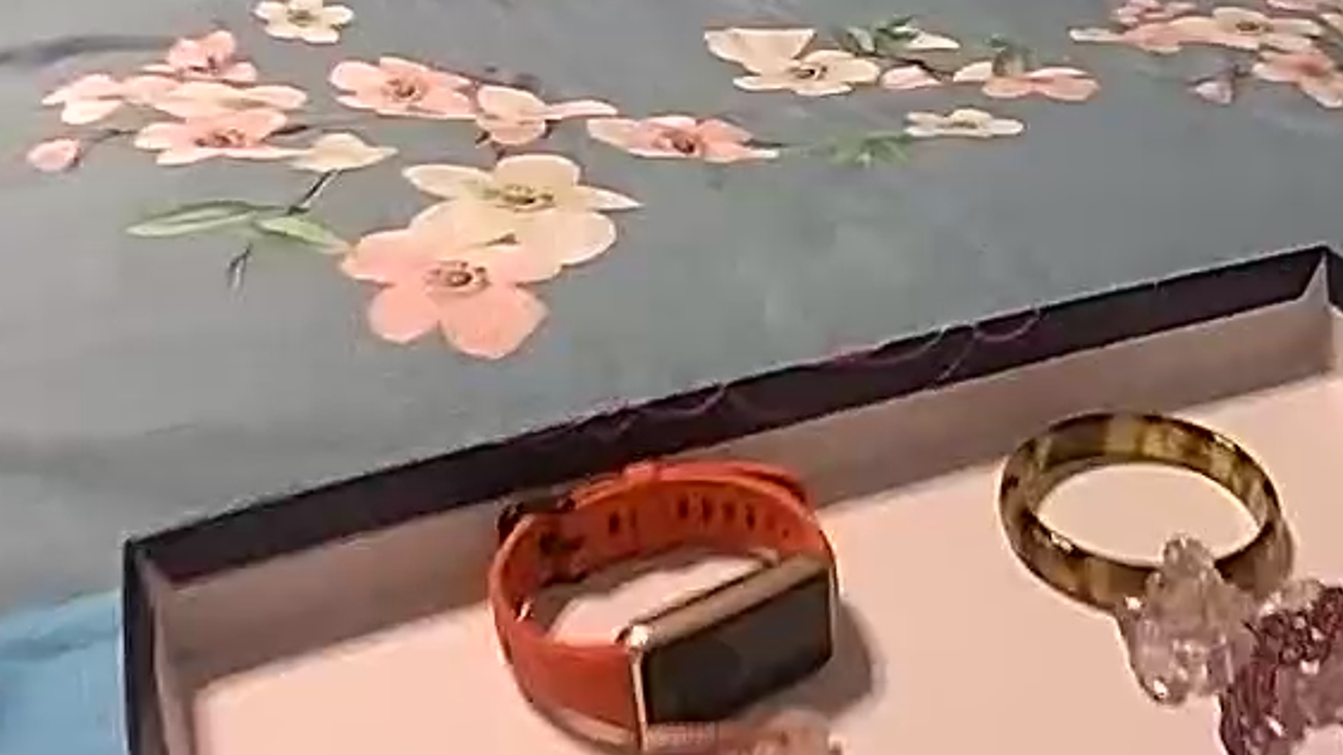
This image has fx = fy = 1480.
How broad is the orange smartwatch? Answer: Looks like 6.3 cm.
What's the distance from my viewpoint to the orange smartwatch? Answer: Somewhere near 26.5 cm.
